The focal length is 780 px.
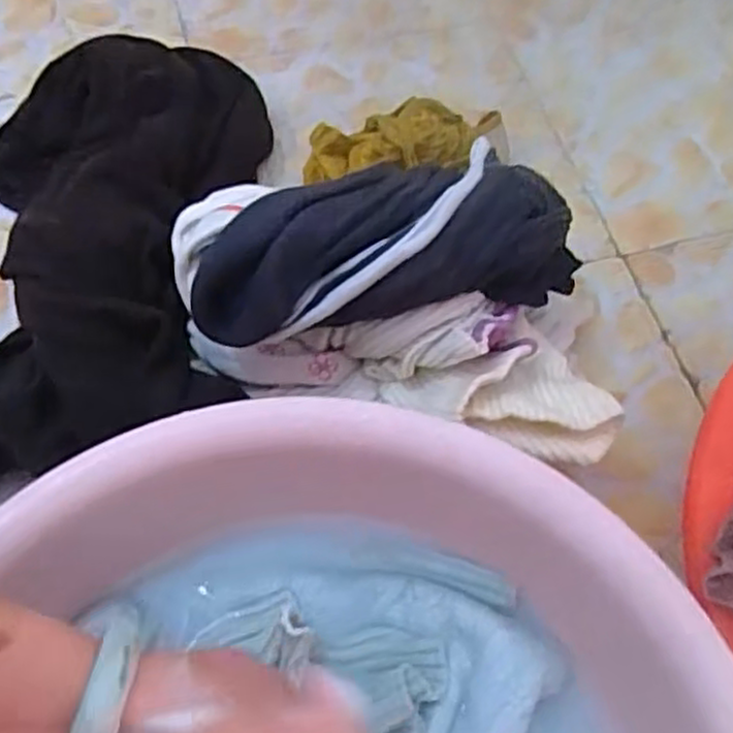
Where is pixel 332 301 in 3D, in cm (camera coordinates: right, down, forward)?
(-1.9, -3.7, 44.4)

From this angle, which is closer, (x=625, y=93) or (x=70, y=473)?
(x=70, y=473)

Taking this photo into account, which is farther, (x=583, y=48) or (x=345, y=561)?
(x=583, y=48)

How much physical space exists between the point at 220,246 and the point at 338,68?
1.186 ft

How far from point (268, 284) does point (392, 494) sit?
0.135 m

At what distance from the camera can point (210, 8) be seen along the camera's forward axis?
0.791m

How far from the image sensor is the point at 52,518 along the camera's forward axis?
0.383 metres

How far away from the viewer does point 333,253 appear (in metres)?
0.433

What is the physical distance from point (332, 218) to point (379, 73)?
0.351m

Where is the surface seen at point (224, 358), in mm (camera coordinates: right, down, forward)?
(-94, -5, 521)

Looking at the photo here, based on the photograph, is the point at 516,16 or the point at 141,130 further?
the point at 516,16

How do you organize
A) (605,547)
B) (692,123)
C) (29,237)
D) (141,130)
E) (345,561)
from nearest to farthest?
(605,547) → (345,561) → (29,237) → (141,130) → (692,123)

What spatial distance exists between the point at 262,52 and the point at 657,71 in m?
0.369

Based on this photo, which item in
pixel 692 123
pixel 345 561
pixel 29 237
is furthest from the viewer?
pixel 692 123

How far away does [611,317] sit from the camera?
0.601 m

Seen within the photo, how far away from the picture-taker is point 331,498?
1.378ft

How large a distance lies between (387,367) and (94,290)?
0.195m

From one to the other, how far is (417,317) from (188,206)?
6.90 inches

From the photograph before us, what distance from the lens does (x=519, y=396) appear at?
475 millimetres

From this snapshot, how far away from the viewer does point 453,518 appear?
41.6 cm

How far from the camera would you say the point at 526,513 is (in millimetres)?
391

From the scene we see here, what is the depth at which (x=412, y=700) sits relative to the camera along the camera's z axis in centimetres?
38.9

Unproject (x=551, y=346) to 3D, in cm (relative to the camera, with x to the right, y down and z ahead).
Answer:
(12.0, -1.3, 51.0)
